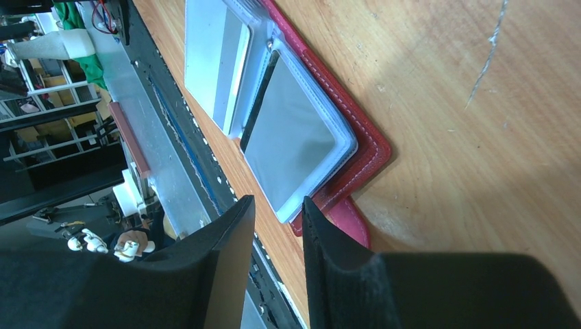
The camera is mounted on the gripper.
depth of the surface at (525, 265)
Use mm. 33 millimetres
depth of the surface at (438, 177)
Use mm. 101 millimetres
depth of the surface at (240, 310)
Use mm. 107 millimetres
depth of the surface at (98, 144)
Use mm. 4626 millimetres
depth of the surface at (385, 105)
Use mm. 109 millimetres
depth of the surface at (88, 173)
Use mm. 4432 millimetres
